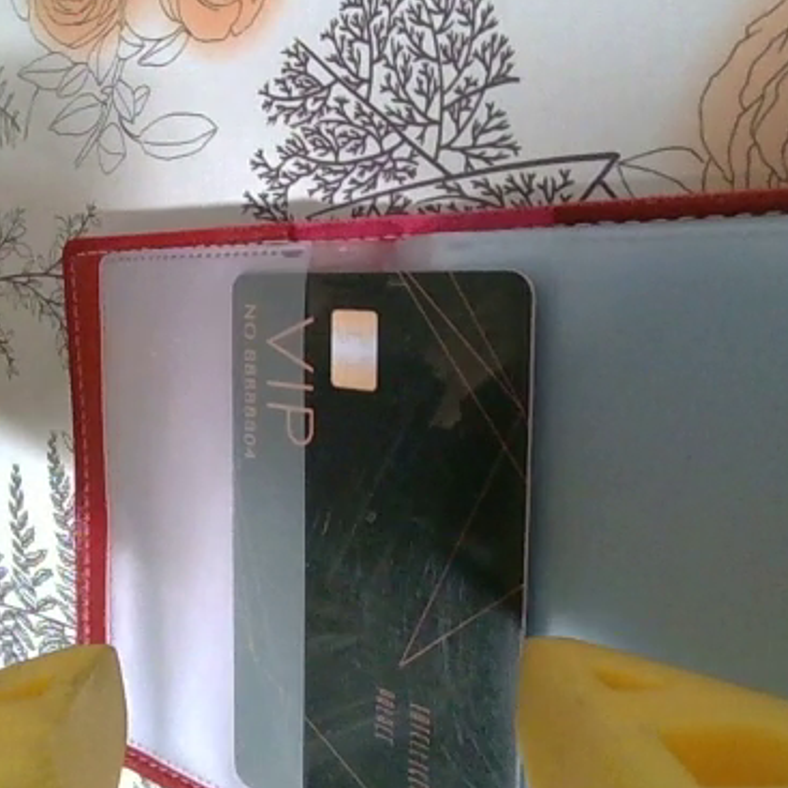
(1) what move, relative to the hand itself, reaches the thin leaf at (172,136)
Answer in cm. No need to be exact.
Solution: 3 centimeters to the left, 4 centimeters up and 9 centimeters forward
